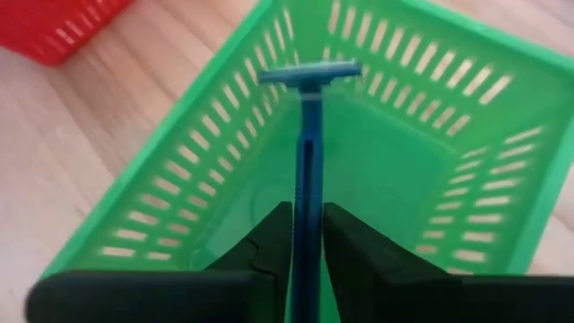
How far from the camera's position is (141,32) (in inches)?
7.14

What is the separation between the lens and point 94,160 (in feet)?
0.542

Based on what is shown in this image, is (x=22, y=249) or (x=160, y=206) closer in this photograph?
(x=160, y=206)

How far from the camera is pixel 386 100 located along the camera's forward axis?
142mm

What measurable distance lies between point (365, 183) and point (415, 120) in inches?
1.51

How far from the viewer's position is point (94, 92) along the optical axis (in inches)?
6.78

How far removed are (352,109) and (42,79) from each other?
0.186 m

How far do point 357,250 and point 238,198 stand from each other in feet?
0.289

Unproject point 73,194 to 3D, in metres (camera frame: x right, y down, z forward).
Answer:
(-0.118, 0.018, 0.162)

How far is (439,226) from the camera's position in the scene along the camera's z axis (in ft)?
0.414

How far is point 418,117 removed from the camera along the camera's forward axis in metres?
0.137

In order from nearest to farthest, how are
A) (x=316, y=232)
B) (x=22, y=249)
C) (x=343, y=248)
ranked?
1. (x=343, y=248)
2. (x=316, y=232)
3. (x=22, y=249)

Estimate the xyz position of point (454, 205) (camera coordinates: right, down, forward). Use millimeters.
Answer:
(72, 18, 124)

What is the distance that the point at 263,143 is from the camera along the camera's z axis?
0.153 metres

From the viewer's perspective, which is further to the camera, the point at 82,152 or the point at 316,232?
the point at 82,152

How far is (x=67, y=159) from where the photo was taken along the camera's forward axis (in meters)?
0.167

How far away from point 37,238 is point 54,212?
1.6 cm
